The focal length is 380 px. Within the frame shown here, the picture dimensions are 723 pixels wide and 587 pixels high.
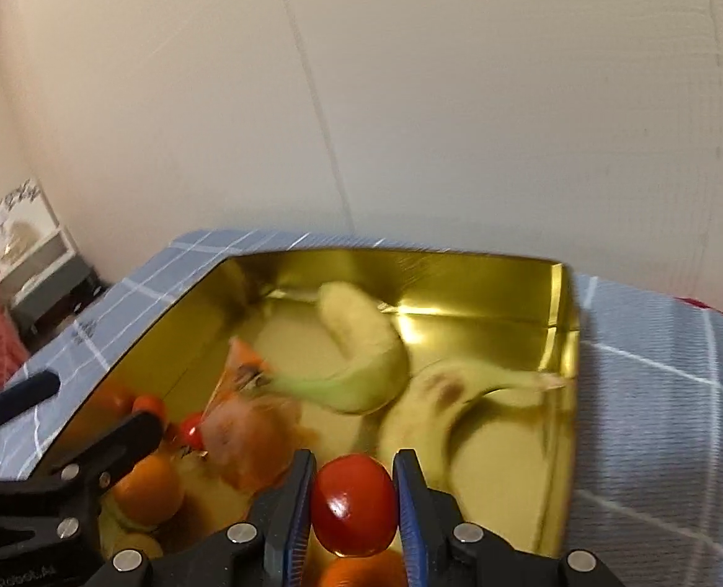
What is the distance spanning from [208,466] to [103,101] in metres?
0.874

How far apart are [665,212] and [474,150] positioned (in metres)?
0.178

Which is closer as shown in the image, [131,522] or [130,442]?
[130,442]

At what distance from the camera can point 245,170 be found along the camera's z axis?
52.5 centimetres

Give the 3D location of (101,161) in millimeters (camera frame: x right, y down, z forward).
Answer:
(-705, -401, 834)

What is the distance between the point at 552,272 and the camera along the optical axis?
21.0cm

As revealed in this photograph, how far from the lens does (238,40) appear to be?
0.386 metres

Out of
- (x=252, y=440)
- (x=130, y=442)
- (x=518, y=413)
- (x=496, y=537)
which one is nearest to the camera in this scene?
(x=496, y=537)

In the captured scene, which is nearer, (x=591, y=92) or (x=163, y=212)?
(x=591, y=92)

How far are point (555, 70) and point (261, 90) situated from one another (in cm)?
33.5

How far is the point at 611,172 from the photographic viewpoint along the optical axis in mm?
253

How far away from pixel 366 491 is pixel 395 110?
34.8 centimetres

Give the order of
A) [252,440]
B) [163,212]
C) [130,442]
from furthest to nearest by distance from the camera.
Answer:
[163,212], [252,440], [130,442]

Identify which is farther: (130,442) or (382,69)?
(382,69)

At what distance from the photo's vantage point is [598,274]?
1.005 feet

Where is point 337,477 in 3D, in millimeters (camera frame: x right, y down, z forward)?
(-7, 50, 96)

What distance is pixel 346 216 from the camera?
1.542 ft

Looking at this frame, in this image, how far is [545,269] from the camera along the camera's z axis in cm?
21.3

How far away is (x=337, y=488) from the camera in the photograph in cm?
9.3

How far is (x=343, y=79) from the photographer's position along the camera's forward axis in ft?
1.166

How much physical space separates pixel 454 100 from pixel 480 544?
336 mm

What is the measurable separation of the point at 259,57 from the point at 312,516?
47.4cm

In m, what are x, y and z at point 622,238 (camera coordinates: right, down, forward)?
(0.226, -0.057, 0.275)
